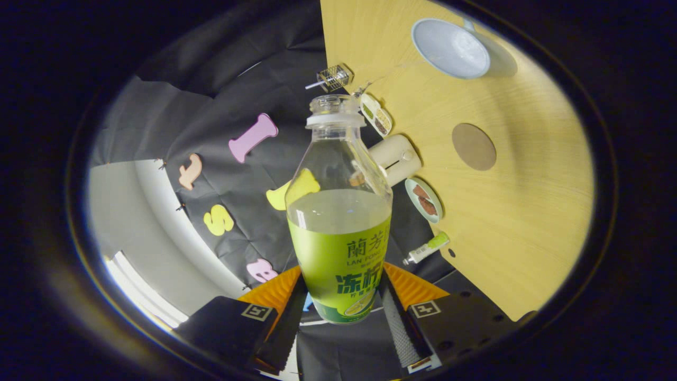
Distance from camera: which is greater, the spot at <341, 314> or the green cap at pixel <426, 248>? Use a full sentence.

Of the spot at <341, 314> and the green cap at pixel <426, 248>, the one farther from the camera is the green cap at pixel <426, 248>.

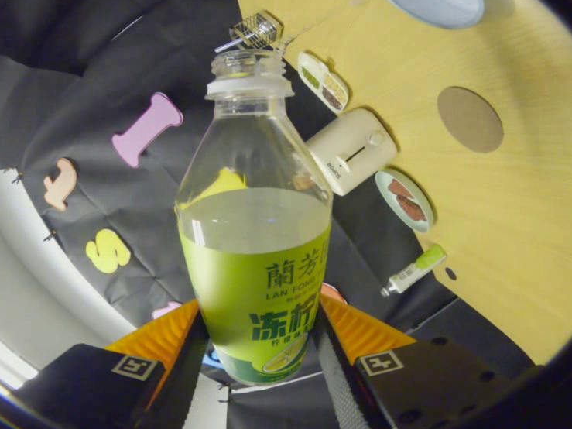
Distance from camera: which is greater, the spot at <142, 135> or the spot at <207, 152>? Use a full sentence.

Of the spot at <142, 135> and the spot at <207, 152>, the one farther from the camera is the spot at <142, 135>.

